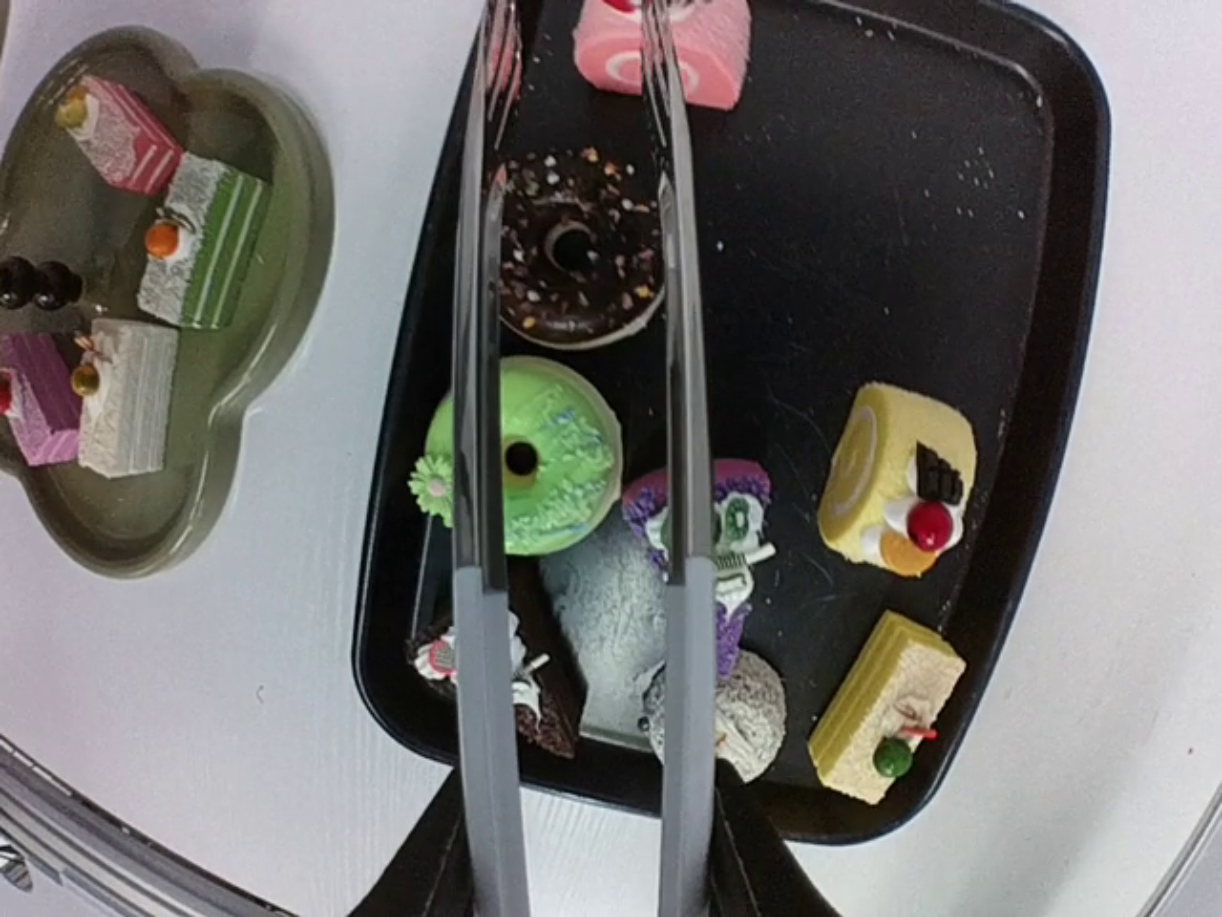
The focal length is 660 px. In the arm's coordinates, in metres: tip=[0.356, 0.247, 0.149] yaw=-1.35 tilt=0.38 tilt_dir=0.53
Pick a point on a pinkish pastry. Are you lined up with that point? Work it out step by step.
Pinkish pastry: pixel (41, 402)
Going straight down, the gripper lands at: (642, 560)
Offset right in the image ~ -0.277 m
Offset up in the image ~ 0.069 m
Image right, in the arm's axes = (cos(yaw), sin(yaw)) = (cos(-1.35), sin(-1.35)) = (0.219, -0.976)
Image up, in the arm's axes = (-sin(yaw), cos(yaw)) = (0.976, 0.219)
Move = offset right * image right + offset up * image up = -0.277 * (0.219, -0.976) + 0.069 * (0.976, 0.219) = (0.007, 0.285) m
New position = tip + move = (0.356, 0.247) + (0.007, 0.285) = (0.363, 0.532) m
Length of the move = sqrt(0.007**2 + 0.285**2) = 0.285 m
Lined up (within 0.02 m)? 0.285 >= 0.02, so no
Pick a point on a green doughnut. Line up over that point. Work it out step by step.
Green doughnut: pixel (562, 453)
Going straight down, the gripper lands at: (642, 560)
Offset right in the image ~ -0.023 m
Offset up in the image ~ 0.043 m
Image right, in the arm's axes = (cos(yaw), sin(yaw)) = (cos(-1.35), sin(-1.35)) = (0.219, -0.976)
Image up, in the arm's axes = (-sin(yaw), cos(yaw)) = (0.976, 0.219)
Move = offset right * image right + offset up * image up = -0.023 * (0.219, -0.976) + 0.043 * (0.976, 0.219) = (0.037, 0.032) m
New position = tip + move = (0.356, 0.247) + (0.037, 0.032) = (0.393, 0.279) m
Length of the move = sqrt(0.037**2 + 0.032**2) = 0.049 m
Lined up to begin with (within 0.02 m)? 0.049 >= 0.02, so no
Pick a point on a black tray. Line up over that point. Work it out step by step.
Black tray: pixel (902, 182)
Going straight down, the gripper lands at: (642, 560)
Offset right in the image ~ 0.101 m
Offset up in the image ~ 0.142 m
Image right, in the arm's axes = (cos(yaw), sin(yaw)) = (cos(-1.35), sin(-1.35)) = (0.219, -0.976)
Image up, in the arm's axes = (-sin(yaw), cos(yaw)) = (0.976, 0.219)
Move = offset right * image right + offset up * image up = 0.101 * (0.219, -0.976) + 0.142 * (0.976, 0.219) = (0.161, -0.067) m
New position = tip + move = (0.356, 0.247) + (0.161, -0.067) = (0.517, 0.180) m
Length of the move = sqrt(0.161**2 + (-0.067)**2) = 0.174 m
Lined up to begin with (within 0.02 m)? 0.174 >= 0.02, so no
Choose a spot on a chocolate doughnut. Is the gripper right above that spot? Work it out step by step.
Chocolate doughnut: pixel (579, 224)
Going straight down, the gripper lands at: (642, 560)
Offset right in the image ~ -0.018 m
Offset up in the image ~ 0.117 m
Image right, in the arm's axes = (cos(yaw), sin(yaw)) = (cos(-1.35), sin(-1.35)) = (0.219, -0.976)
Image up, in the arm's axes = (-sin(yaw), cos(yaw)) = (0.976, 0.219)
Move = offset right * image right + offset up * image up = -0.018 * (0.219, -0.976) + 0.117 * (0.976, 0.219) = (0.110, 0.043) m
New position = tip + move = (0.356, 0.247) + (0.110, 0.043) = (0.466, 0.290) m
Length of the move = sqrt(0.110**2 + 0.043**2) = 0.118 m
Lined up (within 0.02 m)? 0.118 >= 0.02, so no
